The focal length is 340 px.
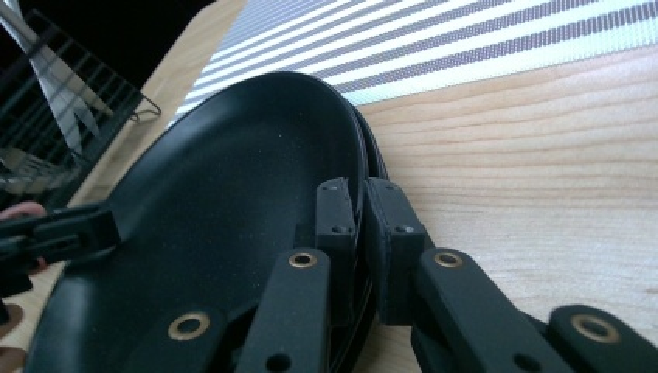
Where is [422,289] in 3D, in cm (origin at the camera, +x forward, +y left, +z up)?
(7.0, -2.0, -2.2)

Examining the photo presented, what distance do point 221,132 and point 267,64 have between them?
13.7cm

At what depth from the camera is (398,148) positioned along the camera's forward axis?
182mm

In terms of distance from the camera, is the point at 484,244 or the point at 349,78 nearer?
the point at 484,244

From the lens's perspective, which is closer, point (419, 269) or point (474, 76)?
point (419, 269)

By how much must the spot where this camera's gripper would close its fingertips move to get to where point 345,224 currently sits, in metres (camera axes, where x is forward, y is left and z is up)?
(-0.032, 0.005, -0.003)

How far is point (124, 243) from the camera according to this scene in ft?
0.734

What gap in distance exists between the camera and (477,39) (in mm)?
193

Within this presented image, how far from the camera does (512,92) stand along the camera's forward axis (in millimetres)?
161

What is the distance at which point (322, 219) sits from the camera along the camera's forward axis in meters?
0.082

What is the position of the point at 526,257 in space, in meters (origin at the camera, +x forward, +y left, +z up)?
(0.121, -0.072, -0.026)

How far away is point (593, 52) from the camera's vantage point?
150mm

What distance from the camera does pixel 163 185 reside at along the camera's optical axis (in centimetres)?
23.3

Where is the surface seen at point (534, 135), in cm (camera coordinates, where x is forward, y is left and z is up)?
(14.4, -8.9, 2.1)

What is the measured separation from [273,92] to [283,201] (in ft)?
0.218

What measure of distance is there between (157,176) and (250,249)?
0.345 ft

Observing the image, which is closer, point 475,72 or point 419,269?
point 419,269

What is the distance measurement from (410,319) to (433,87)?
0.488ft

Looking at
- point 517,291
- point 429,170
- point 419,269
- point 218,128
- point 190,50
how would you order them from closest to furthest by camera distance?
point 419,269, point 517,291, point 429,170, point 218,128, point 190,50

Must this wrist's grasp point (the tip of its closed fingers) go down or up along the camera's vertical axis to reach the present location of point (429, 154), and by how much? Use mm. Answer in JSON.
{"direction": "up", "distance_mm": 22}

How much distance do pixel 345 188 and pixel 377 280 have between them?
3.0 centimetres

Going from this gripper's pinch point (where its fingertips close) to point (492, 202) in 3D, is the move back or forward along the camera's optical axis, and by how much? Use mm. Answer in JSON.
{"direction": "forward", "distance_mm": 26}

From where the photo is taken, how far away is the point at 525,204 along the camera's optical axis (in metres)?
0.131

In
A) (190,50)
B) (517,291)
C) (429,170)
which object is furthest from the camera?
(190,50)

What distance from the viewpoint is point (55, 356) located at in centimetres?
17.9

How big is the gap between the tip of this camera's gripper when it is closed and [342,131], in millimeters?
49

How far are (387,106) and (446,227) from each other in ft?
0.299
